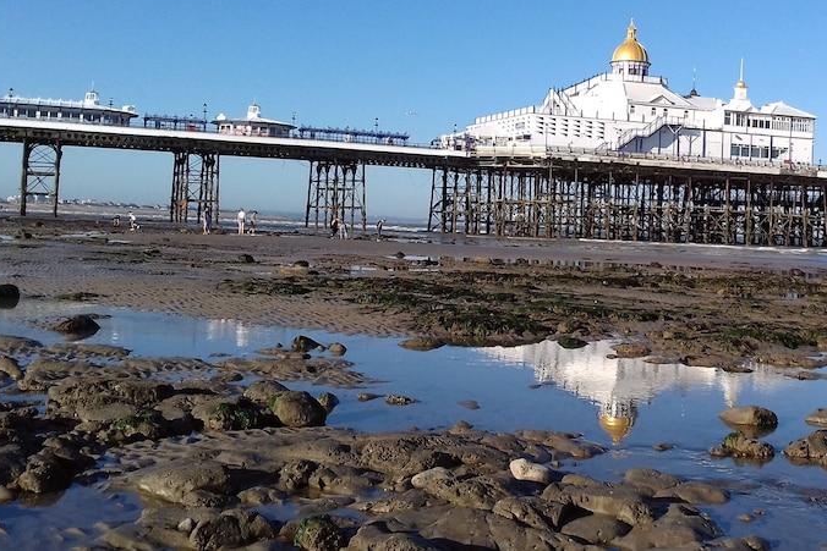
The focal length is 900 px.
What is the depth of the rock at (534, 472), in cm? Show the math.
Opposite edges: (508, 464), (552, 479)
Physical span ~ 38.4 cm
Apparent span = sqrt((552 - 508)**2 + (479 - 464)**2) = 46 px
Depth = focal length * physical span / apparent span = 900 * 38.4 / 46 = 751.3 cm
